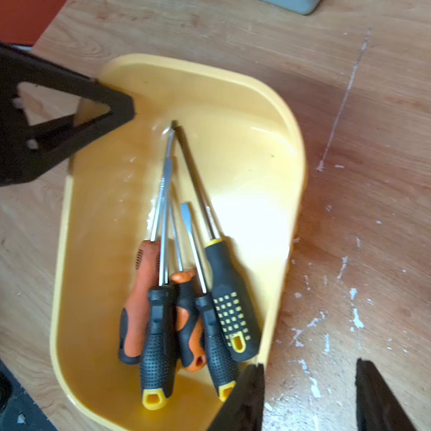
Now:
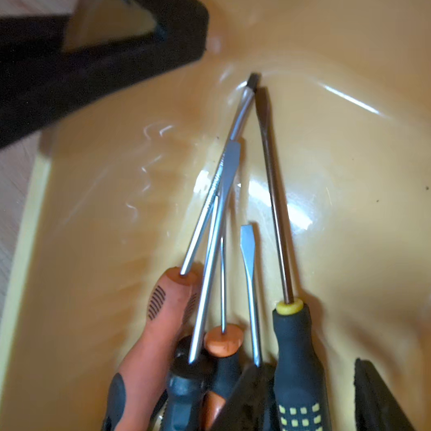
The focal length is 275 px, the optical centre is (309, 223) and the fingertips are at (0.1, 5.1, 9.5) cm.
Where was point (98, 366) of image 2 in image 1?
[112, 311]
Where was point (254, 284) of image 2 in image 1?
[193, 236]
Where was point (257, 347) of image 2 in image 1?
[203, 279]
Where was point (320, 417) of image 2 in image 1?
[238, 301]
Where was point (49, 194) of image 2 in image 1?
[74, 197]
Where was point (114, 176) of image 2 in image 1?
[109, 187]
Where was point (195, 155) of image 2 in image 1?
[149, 171]
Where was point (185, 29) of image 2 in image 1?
[123, 107]
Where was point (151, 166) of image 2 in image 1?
[128, 180]
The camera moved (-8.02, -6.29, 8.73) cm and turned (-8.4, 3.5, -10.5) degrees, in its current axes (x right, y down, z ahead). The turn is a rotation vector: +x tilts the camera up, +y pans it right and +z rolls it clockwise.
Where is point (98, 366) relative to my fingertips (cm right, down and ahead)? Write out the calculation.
In image 1: (112, 311)
Lens distortion: small
With the camera's turn undone = (112, 311) rotated by (8.4, -3.5, 10.5) degrees = (82, 232)
Shift in y = 232 - 366 = -134 px
Pixels from centre = 232 - 223 = 9 px
Depth = (focal length × move down - pixels from centre × move ahead) / shift = (275 × (-6.29) - 9 × 8.73) / (-134) = (-1729.75 - 78.57) / (-134) = -1808.32 / (-134) = 13.5 cm
Right of the camera ≈ -10.4 cm
Down from the camera ≈ 6.6 cm
From the fingertips = (right, down, depth) - fingertips = (-10.4, 6.6, 13.5) - (0.1, 5.1, 9.5) = (-10.5, 1.5, 4.0) cm
Between the fingers? no
